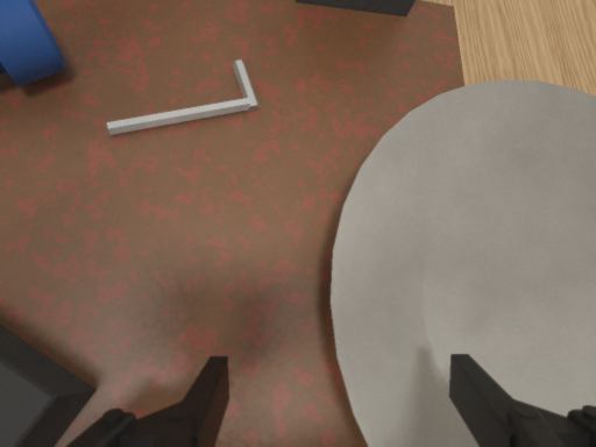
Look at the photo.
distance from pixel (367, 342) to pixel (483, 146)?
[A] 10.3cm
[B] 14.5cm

A

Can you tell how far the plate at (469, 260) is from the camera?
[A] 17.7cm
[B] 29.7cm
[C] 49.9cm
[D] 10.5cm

A

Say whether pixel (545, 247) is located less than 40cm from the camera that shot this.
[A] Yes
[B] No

A

